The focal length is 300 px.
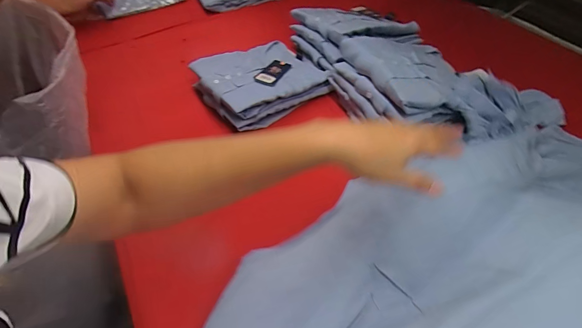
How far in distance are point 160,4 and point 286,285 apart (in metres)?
1.008

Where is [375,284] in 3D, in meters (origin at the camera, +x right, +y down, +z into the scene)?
(0.118, 0.170, 0.425)

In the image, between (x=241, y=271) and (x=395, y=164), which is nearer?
(x=395, y=164)

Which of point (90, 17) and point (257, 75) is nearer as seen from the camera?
point (257, 75)

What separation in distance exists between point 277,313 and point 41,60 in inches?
30.42

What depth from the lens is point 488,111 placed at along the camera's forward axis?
0.563 meters

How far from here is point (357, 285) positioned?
419 mm

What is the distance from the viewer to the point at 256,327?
1.187ft

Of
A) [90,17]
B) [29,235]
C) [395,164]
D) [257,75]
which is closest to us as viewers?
[29,235]

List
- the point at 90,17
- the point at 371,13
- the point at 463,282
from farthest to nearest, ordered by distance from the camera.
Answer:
1. the point at 90,17
2. the point at 371,13
3. the point at 463,282

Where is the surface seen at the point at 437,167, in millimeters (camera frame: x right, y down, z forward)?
(221, 5, 454)

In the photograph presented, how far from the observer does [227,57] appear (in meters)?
0.719

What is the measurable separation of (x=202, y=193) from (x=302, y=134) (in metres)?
0.113

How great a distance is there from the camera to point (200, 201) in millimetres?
299

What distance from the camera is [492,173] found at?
0.469 metres

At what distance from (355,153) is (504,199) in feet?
1.080

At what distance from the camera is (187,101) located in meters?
0.930

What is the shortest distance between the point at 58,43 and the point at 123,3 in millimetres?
433

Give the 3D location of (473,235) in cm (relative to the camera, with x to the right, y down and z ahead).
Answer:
(26.5, 10.4, 43.9)

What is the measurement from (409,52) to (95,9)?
93.0 cm

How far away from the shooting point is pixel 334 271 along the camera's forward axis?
41.5 cm

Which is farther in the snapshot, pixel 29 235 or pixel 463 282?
pixel 463 282

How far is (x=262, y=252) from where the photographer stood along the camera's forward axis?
412 mm
